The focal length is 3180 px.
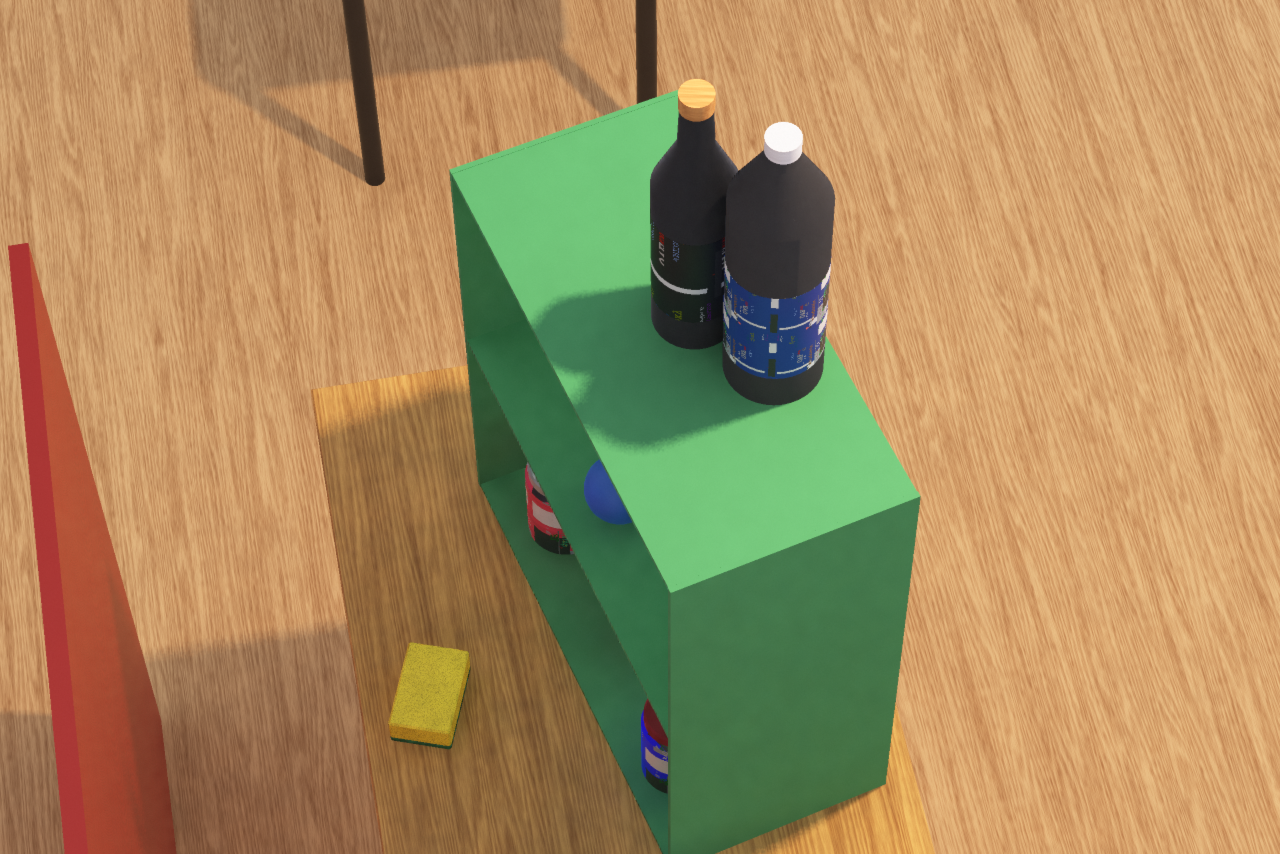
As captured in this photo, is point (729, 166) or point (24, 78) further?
point (24, 78)

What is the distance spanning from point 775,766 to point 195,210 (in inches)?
66.35

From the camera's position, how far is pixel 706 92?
2.536 metres

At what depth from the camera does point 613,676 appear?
3.178m

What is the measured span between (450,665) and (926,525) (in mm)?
1077

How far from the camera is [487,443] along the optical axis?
3.251 m

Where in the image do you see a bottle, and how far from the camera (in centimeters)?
(777, 271), 257.1 centimeters

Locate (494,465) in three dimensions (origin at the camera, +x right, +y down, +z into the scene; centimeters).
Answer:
(-15.1, 4.0, 328.9)

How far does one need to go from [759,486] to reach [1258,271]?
5.850 ft

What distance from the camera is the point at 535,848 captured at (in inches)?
121.22

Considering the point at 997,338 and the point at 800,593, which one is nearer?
the point at 800,593

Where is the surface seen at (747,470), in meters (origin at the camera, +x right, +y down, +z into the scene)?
(0.091, 0.037, 2.694)

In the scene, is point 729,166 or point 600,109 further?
point 600,109

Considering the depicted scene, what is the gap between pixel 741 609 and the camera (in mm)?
2703

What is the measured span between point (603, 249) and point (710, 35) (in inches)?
69.09

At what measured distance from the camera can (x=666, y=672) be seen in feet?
9.459

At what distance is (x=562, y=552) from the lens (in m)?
3.247

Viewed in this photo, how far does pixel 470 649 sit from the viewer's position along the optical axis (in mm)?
3203
